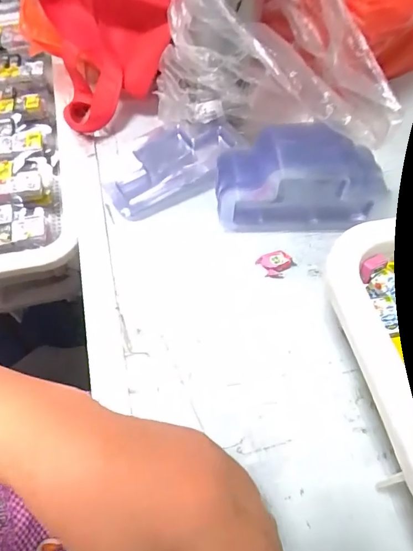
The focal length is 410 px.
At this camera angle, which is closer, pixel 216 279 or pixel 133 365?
pixel 133 365

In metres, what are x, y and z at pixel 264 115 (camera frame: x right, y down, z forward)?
(0.056, -0.154, 0.394)

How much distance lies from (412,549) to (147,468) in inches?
6.94

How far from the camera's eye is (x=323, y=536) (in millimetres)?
245

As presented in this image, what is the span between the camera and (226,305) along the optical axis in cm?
32.8

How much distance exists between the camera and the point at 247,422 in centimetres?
27.7

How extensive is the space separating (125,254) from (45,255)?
0.371 ft

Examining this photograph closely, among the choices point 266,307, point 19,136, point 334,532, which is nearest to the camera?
point 334,532

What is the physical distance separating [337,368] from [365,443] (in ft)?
0.172

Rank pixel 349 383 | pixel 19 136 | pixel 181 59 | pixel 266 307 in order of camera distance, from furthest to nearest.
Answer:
pixel 19 136 → pixel 181 59 → pixel 266 307 → pixel 349 383

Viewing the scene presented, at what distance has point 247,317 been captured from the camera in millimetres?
323

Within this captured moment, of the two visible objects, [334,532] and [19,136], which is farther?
[19,136]

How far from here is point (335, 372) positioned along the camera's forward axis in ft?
0.982

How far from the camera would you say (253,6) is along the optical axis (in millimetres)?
365

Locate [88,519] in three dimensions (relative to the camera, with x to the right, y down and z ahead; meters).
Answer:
(-0.051, 0.105, 0.176)

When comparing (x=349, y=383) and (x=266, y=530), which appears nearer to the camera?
(x=266, y=530)

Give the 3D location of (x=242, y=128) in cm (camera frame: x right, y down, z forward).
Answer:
(3.6, -14.6, 40.6)

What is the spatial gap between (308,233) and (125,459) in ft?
0.824

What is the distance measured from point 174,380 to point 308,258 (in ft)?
0.514

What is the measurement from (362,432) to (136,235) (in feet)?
0.784

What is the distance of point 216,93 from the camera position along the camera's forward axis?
0.378 m

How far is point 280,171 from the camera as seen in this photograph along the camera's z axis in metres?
0.306

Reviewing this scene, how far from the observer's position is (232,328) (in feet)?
1.039
